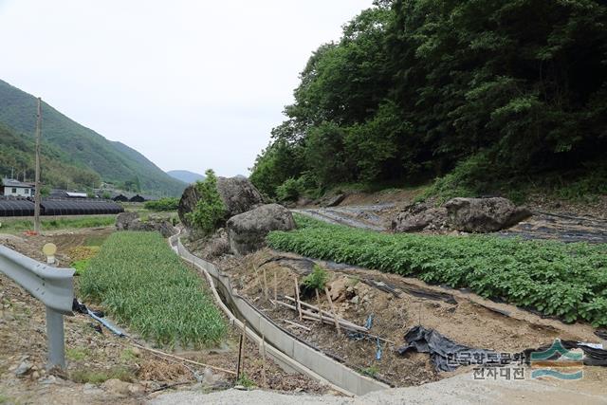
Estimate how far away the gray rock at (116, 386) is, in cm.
333.0
